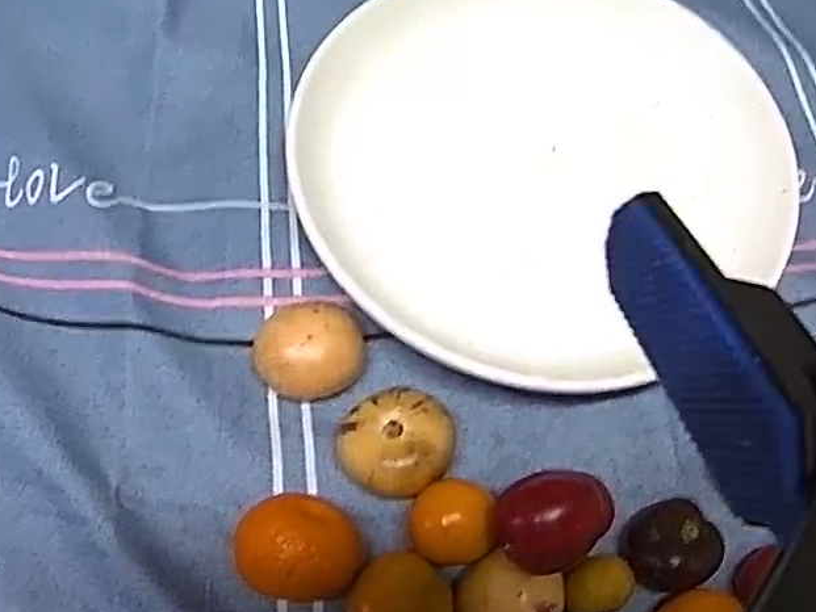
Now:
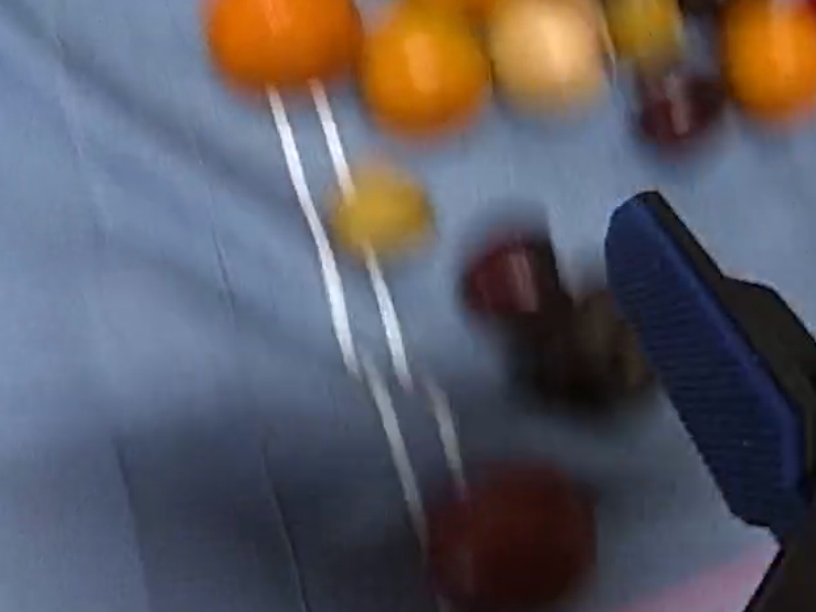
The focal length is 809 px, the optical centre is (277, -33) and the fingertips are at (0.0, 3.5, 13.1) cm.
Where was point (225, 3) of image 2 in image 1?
[256, 515]
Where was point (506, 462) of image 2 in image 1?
out of view
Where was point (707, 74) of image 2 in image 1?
out of view
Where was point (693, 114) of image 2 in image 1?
out of view
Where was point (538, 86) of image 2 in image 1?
out of view
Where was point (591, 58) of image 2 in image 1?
out of view
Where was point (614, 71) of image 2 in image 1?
out of view
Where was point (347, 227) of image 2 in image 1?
out of view
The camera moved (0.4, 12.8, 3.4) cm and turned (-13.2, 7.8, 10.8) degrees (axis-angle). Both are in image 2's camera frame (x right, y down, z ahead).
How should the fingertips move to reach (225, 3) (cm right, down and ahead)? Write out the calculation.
Match in image 1: (256, 515)
Lens distortion: too large to triangulate
Depth ≈ 22.6 cm
Right of the camera = (x − centre x) × depth ÷ focal length = (225 − 277) × 22.6 ÷ 809 = -1.5 cm
Down from the camera = (y − centre y) × depth ÷ focal length = (3 − (-33)) × 22.6 ÷ 809 = 1.0 cm
Offset = (right, down, depth) − fingertips = (-1.5, 1.0, 22.6) − (0.0, 3.5, 13.1) = (-1.5, -2.5, 9.5) cm
Would closing now pinch that exact spot? no
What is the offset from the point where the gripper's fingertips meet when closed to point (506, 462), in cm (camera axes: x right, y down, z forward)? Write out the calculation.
Match in image 1: out of view, so can't triangulate
Depth ≈ 17.1 cm
Right of the camera ≈ 5.8 cm
Down from the camera ≈ 12.6 cm
Offset = (right, down, depth) − fingertips = (5.8, 12.6, 17.1) − (0.0, 3.5, 13.1) = (5.8, 9.1, 4.0) cm
Would closing now pinch that exact spot? no
